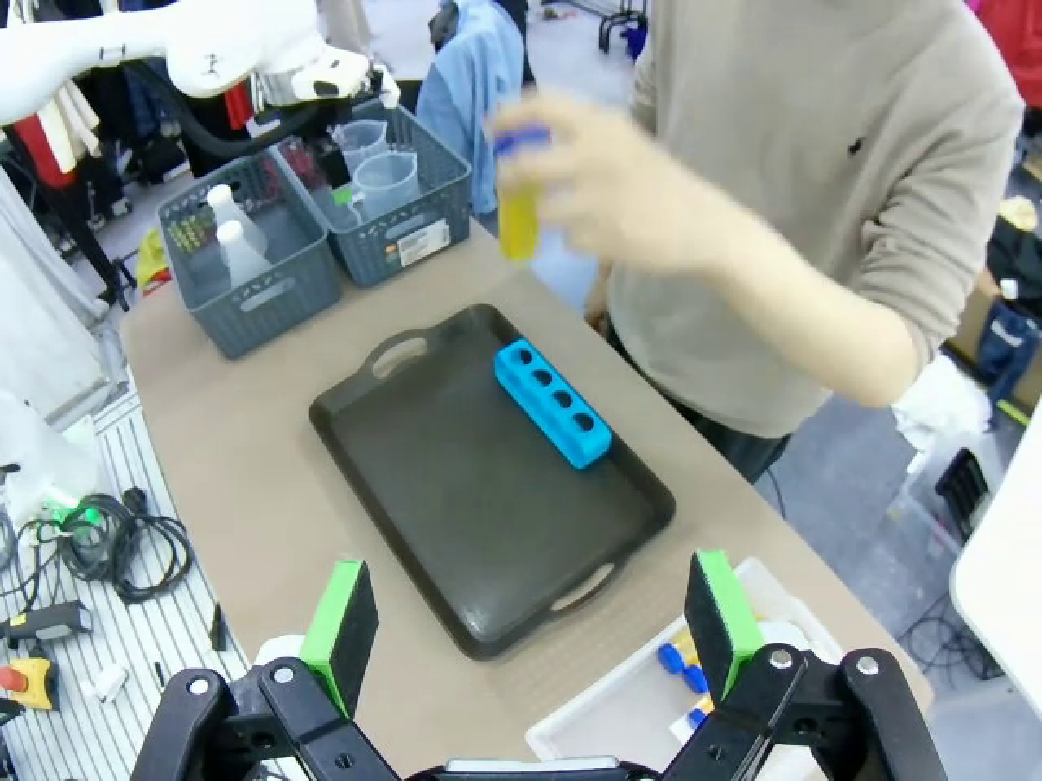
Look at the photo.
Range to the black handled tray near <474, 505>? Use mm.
about 670 millimeters

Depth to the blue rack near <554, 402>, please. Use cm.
about 67.1 centimeters

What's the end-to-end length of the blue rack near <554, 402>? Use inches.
about 7.0 inches

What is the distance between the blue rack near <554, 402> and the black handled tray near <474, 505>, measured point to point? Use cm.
about 14.9 centimeters

